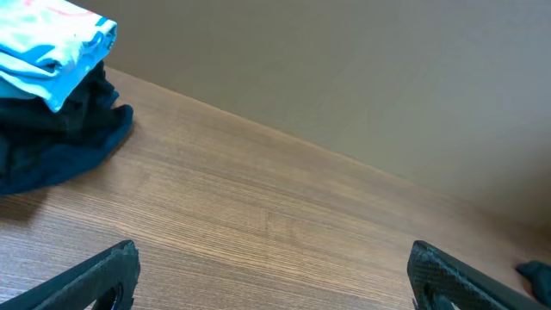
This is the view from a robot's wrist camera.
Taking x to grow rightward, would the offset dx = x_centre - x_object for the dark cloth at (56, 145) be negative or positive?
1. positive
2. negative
1
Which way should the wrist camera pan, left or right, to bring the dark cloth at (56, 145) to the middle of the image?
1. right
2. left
2
